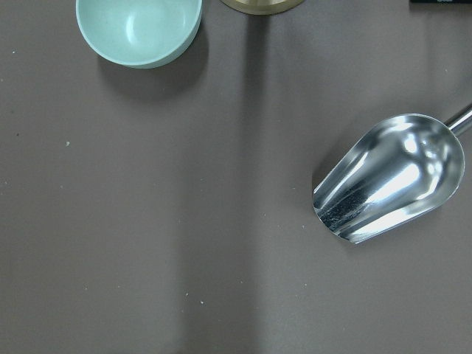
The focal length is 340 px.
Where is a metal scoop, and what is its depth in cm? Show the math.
Position in the image: (403, 169)
Opposite edges: (377, 124), (420, 214)
Span in the image = √((420 − 377)² + (214 − 124)²) = 100 px
True span ≈ 9.7 cm
Depth = focal length × true span / span in the image = 340 × 9.7 / 100 = 33.0 cm
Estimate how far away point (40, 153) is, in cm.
41.5
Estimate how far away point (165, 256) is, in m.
0.39
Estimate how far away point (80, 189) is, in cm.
40.7
